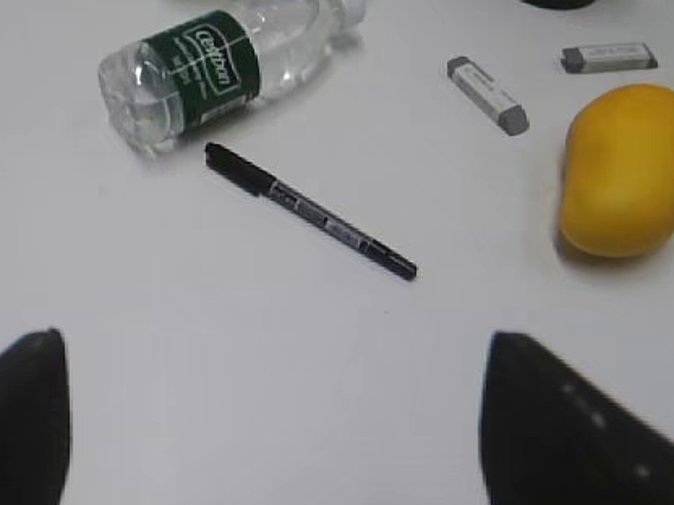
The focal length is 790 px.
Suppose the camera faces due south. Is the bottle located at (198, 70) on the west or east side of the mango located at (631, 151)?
east
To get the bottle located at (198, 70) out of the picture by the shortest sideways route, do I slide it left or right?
left
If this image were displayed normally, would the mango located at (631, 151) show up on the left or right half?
right
